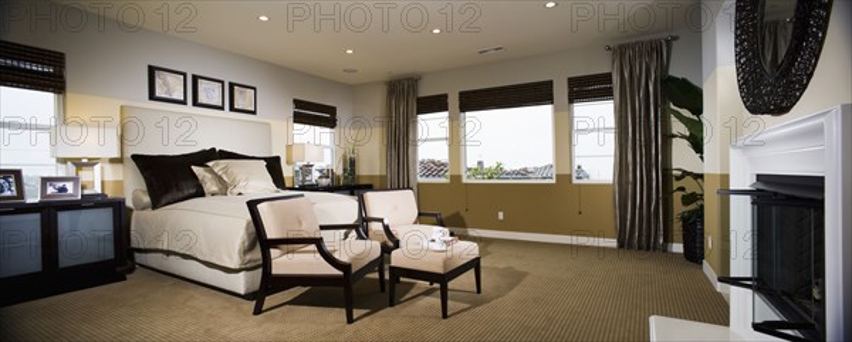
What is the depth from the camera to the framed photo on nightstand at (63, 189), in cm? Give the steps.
Edges: (39, 188), (81, 187)
True size across the view ~ 34.9 cm
Size in pixels = sqrt((81 - 39)**2 + (188 - 187)**2) = 42 px
Focal length ~ 380 px
Distance from the camera = focal length * true size / size in pixels = 380 * 34.9 / 42 = 315.8 cm
